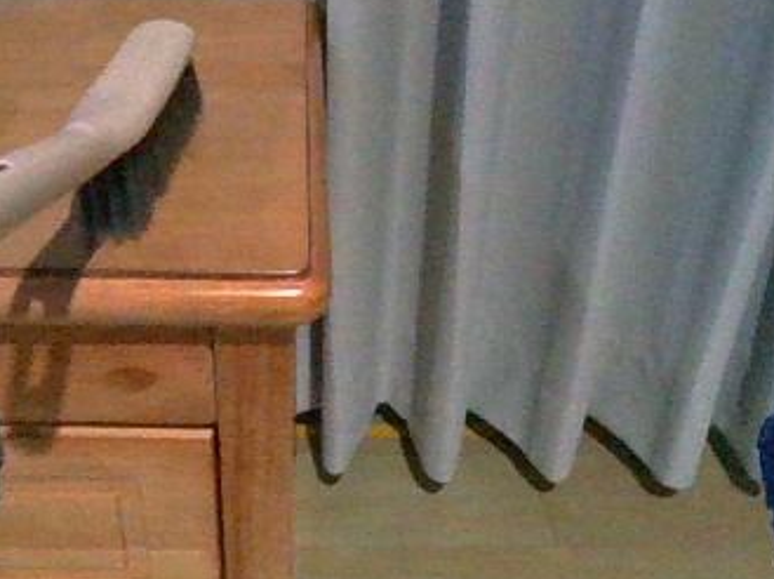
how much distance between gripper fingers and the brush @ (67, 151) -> Around 0.294 metres to the brush @ (67, 151).
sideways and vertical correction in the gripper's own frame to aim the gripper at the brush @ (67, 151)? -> Go 0.100 metres to the left and 0.093 metres down.
